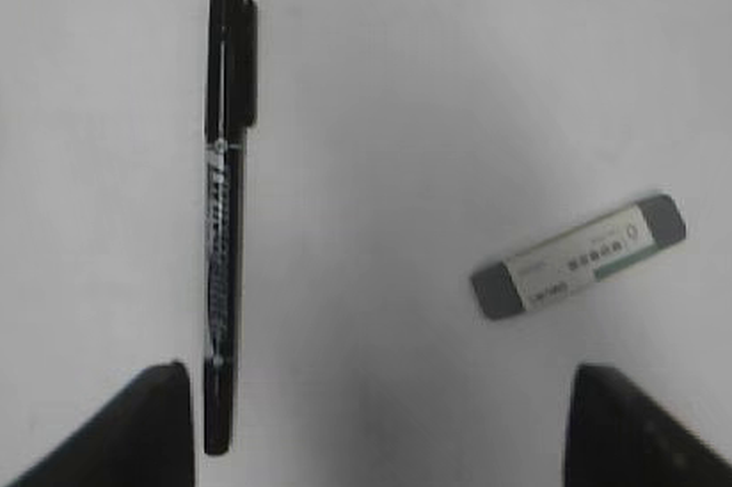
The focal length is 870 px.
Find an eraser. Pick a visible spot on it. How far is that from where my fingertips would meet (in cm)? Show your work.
Where the fingertips would meet: pixel (376, 424), depth: about 12.0 cm
Eraser: pixel (576, 255), depth: about 26.4 cm
Ahead = object depth - fingertip depth = 26.4 - 12.0 = 14.4 cm
Right of the fingertips: about 6.3 cm
Down from the fingertips: about -1.3 cm
Total distance = sqrt(ahead^2 + right^2 + down^2) = sqrt(14.4^2 + 6.3^2 + (-1.3)^2) = 15.8 cm
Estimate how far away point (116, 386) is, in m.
0.27
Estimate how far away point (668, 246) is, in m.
0.27
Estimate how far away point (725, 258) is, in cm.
27.7
